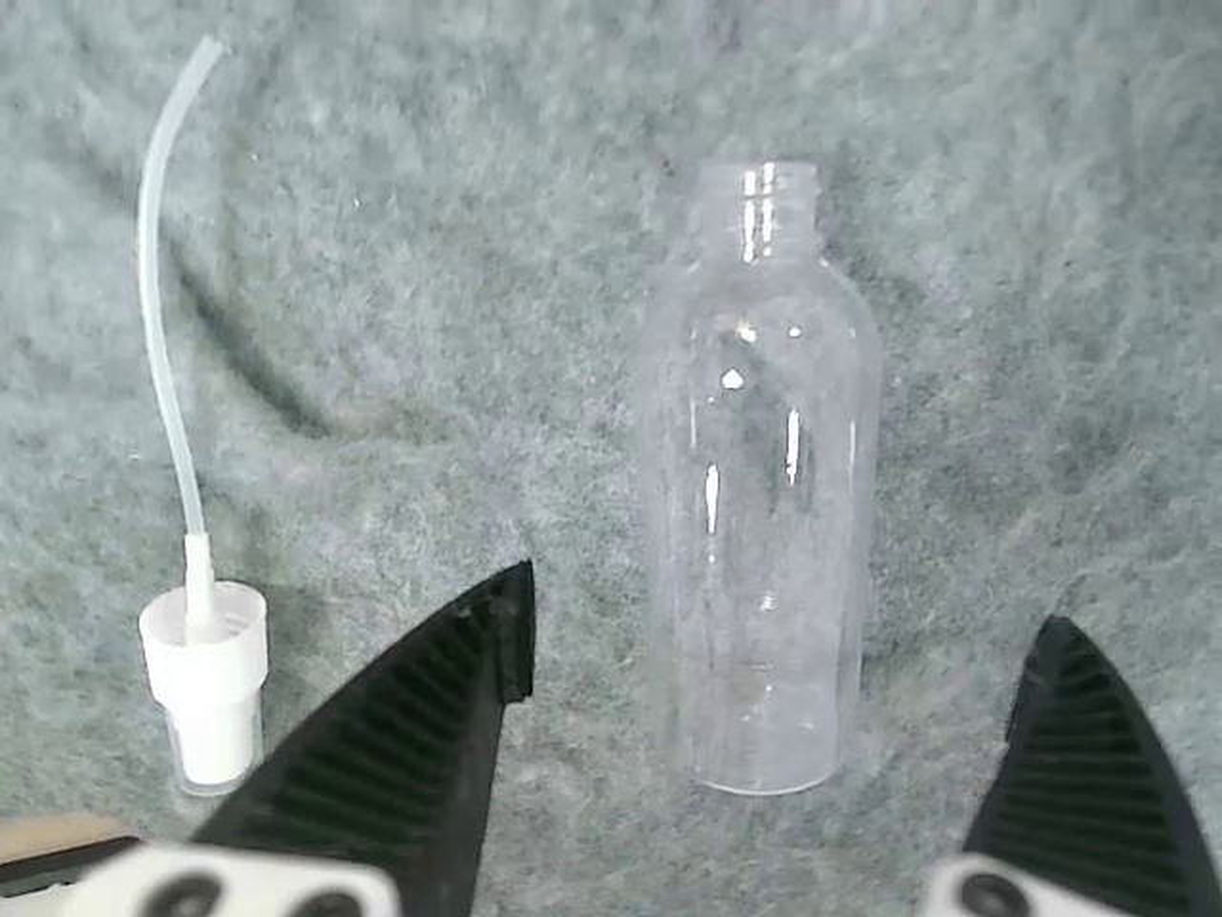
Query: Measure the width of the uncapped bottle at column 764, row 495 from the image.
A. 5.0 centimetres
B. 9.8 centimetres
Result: A
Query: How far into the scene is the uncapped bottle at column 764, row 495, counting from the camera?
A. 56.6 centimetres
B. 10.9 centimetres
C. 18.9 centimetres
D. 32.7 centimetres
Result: C
